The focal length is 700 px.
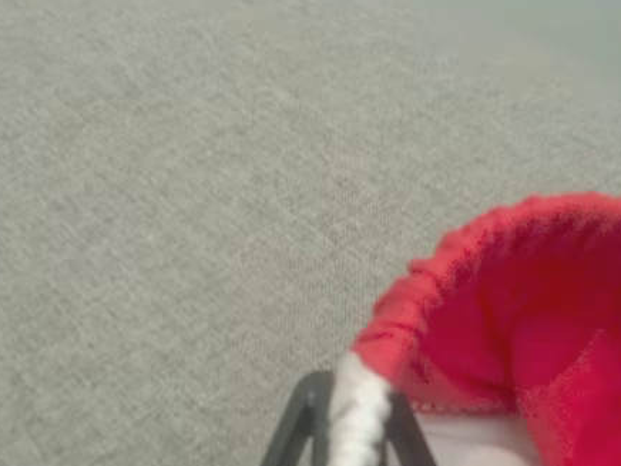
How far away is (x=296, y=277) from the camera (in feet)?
0.502

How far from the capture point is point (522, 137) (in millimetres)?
204

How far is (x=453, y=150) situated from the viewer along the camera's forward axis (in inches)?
7.73

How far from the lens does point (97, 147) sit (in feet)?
0.632

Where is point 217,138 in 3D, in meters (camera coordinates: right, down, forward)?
(-0.025, -0.025, 0.197)

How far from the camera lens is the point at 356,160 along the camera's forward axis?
19.0cm

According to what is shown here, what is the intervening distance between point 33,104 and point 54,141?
2.2 centimetres

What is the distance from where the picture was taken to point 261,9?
0.270 meters

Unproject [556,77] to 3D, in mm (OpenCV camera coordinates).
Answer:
(82, -51, 241)

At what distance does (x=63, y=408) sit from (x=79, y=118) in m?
0.103

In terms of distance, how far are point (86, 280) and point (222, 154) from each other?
55 mm

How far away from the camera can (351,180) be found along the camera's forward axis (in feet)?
0.600

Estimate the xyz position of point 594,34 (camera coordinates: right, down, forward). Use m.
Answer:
(0.212, -0.146, 0.545)

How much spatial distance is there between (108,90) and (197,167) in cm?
5.0

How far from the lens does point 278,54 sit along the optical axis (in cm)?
23.9

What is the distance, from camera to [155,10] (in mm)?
265
